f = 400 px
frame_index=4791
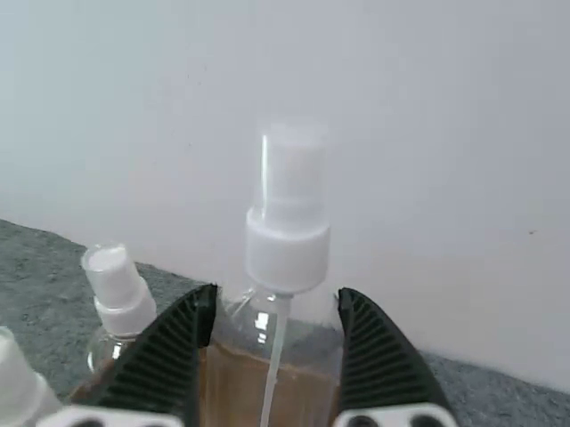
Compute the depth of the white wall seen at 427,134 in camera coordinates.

27.5 cm

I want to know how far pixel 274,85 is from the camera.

28.9 cm

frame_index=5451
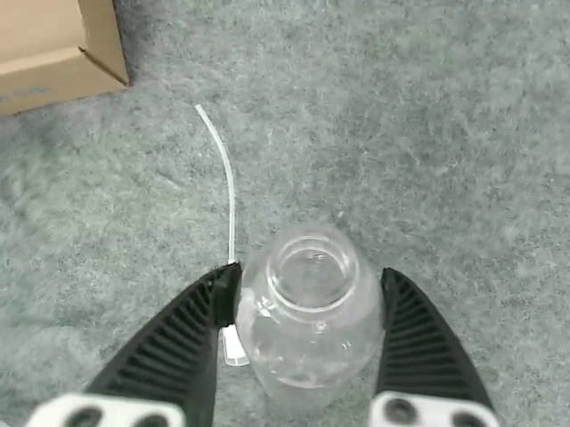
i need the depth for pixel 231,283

12.4 cm

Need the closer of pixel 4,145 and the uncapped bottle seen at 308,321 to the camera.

the uncapped bottle seen at 308,321

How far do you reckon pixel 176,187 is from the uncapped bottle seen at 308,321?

15.1 cm

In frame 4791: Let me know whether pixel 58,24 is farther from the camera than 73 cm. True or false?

false

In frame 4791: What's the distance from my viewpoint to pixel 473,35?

24.3 cm

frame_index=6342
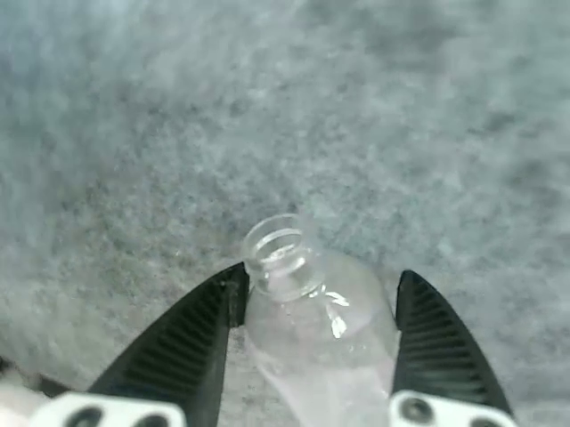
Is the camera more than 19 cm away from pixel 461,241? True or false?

false

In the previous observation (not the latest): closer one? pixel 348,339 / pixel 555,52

pixel 348,339

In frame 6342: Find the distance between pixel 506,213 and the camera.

11.5 cm

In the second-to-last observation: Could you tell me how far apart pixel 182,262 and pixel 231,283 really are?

12.4 cm

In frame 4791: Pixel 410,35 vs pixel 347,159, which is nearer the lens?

pixel 410,35

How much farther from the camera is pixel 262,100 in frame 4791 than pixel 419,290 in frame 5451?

17.9 cm

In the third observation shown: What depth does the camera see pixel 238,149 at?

11.4 cm

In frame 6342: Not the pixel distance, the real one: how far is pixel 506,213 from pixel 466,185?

1.5 cm

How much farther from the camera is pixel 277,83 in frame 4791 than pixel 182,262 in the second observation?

4.8 cm

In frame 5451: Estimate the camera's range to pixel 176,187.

23.7 cm

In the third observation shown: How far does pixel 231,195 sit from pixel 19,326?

13.9 cm

